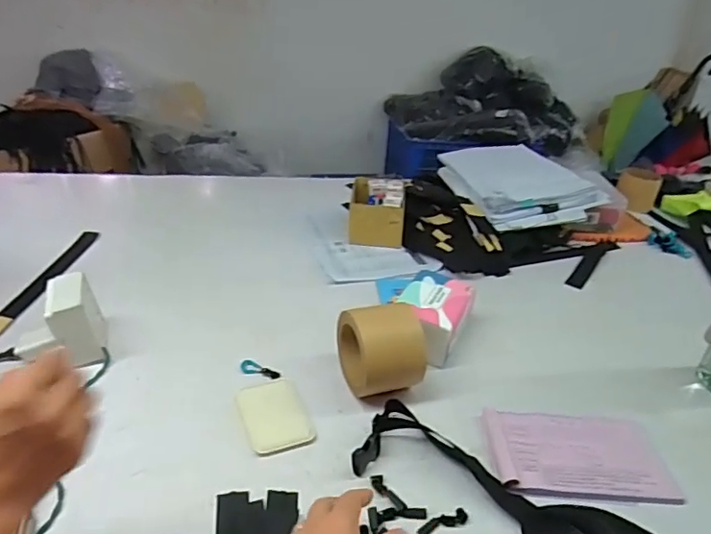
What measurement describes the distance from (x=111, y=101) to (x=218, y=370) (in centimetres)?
160.1

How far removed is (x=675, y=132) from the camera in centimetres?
211.5

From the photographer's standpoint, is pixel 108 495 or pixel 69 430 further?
pixel 108 495

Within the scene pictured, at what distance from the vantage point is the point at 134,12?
1950 mm

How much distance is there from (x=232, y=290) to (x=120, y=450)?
32.1 cm

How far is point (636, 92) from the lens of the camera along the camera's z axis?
85.30 inches

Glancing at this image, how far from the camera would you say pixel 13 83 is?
1.911m

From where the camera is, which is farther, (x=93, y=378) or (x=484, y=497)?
(x=93, y=378)

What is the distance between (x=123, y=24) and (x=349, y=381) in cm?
182.2

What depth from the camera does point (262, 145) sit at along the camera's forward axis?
2.142 meters

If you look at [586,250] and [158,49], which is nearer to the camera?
[586,250]

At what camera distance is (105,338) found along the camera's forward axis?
71.0 cm

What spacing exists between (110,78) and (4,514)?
1925 mm

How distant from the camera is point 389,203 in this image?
96.6cm

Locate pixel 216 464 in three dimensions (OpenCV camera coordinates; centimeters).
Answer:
(-14.5, 20.6, 57.1)

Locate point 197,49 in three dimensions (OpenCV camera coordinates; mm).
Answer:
(-582, -801, 2014)

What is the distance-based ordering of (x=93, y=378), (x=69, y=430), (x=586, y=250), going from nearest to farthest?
(x=69, y=430) → (x=93, y=378) → (x=586, y=250)

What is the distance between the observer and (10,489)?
34.4 cm

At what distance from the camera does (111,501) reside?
0.526 m

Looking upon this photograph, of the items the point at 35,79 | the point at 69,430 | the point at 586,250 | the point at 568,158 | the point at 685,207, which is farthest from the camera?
the point at 568,158

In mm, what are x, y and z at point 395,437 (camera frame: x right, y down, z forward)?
(45, 190, 611)

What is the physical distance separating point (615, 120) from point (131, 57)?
74.78 inches

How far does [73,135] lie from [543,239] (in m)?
1.543
